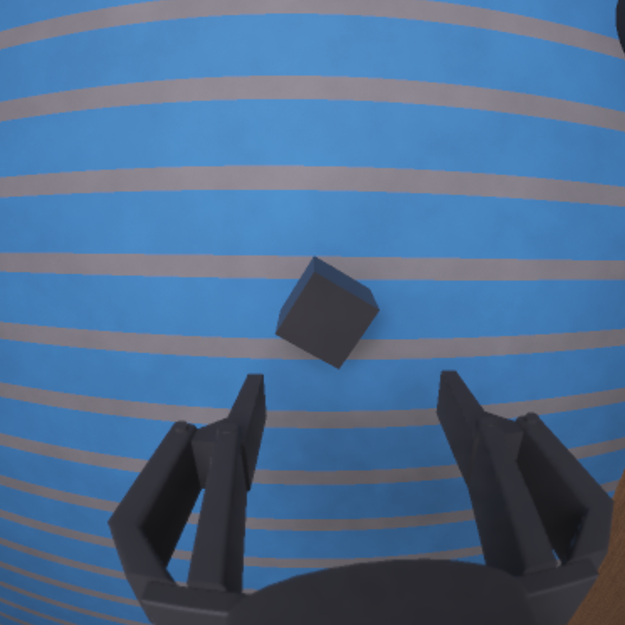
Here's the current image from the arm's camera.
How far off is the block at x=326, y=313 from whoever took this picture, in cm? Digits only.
23.4
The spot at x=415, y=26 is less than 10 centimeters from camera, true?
no
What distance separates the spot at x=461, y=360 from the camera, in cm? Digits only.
29.0
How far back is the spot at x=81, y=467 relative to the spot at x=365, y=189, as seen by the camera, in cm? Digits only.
7.4
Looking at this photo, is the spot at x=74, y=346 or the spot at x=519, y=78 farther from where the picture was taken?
spot at x=74, y=346
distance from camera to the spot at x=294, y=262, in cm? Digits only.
26.7
